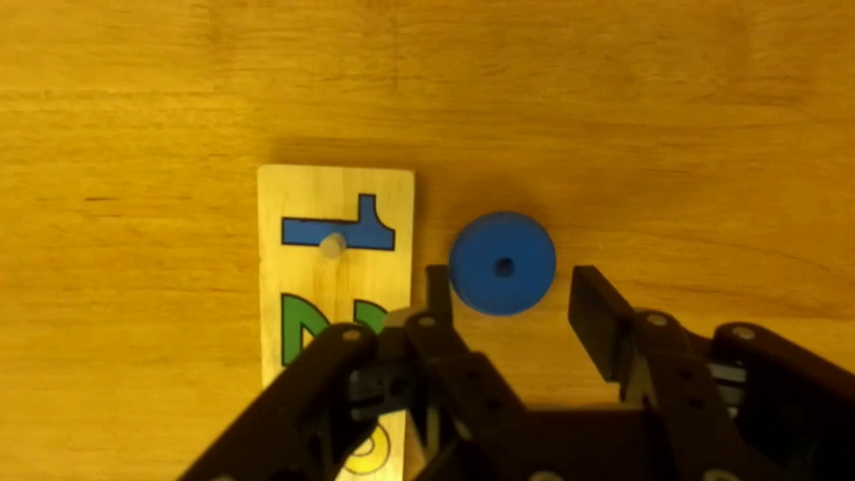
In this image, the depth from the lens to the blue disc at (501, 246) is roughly 16.7 cm.
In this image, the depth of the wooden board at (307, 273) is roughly 17.7 cm.
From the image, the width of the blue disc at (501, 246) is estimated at 3.7 cm.
